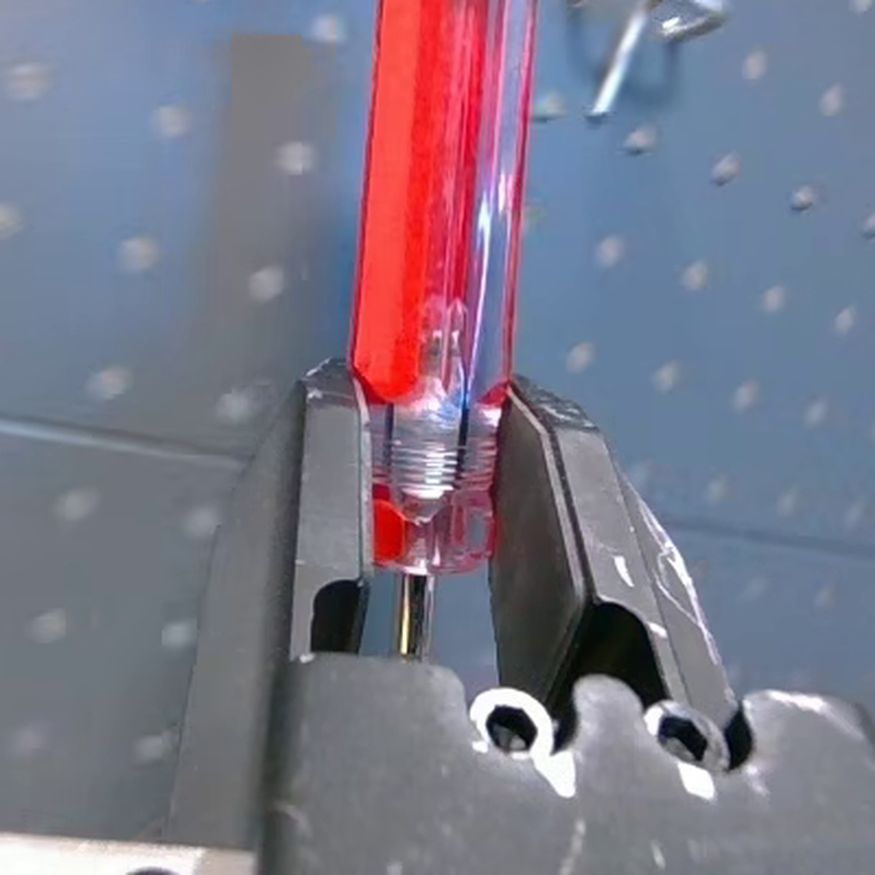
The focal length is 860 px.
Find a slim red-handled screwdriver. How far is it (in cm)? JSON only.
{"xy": [451, 154], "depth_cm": 11.3}
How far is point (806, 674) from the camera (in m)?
0.229
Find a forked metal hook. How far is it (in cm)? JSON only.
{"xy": [646, 1], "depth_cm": 18.5}
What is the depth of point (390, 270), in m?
0.115
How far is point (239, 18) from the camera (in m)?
0.159
